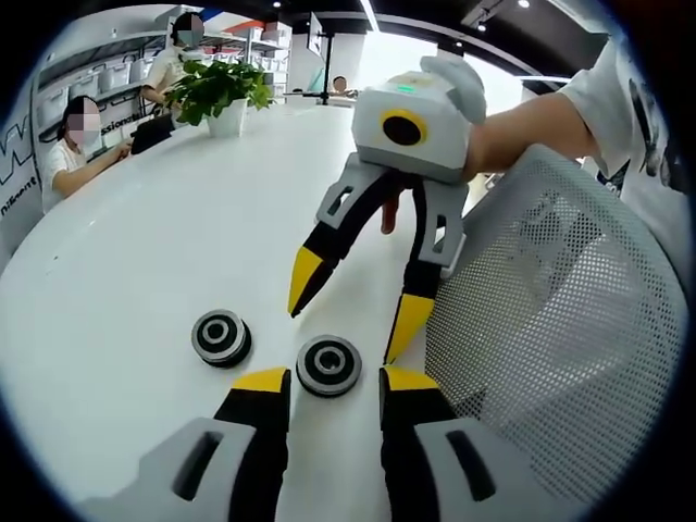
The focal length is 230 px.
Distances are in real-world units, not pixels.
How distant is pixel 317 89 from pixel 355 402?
79.94 inches

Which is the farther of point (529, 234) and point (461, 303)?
point (461, 303)

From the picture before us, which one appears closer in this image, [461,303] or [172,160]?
[461,303]

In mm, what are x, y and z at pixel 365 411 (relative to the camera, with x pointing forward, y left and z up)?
(130, -13, -96)

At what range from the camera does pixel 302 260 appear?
0.523 feet

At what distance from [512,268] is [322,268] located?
6.30 inches

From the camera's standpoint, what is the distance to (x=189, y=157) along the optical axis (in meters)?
0.462

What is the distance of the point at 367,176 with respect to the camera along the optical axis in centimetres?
16.0

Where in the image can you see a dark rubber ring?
[302, 367]

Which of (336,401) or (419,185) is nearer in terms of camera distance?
(336,401)

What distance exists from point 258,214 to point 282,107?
1.517 meters

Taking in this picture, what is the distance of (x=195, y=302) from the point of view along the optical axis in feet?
0.566

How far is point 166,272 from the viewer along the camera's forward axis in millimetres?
191

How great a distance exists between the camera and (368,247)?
25.1 centimetres

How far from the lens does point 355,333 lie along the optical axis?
17.5cm

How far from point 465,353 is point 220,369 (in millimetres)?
191

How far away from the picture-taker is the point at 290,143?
53.9cm

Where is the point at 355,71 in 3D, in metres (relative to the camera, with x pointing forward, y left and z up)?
(3.289, -0.179, 3.763)
